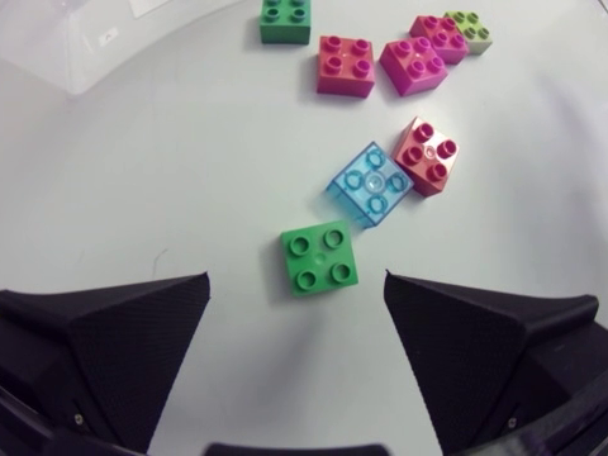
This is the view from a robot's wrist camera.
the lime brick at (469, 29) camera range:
14.7 cm
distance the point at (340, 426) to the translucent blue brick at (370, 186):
14.5 cm
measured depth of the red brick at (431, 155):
14.2 cm
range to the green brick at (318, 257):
14.0 cm
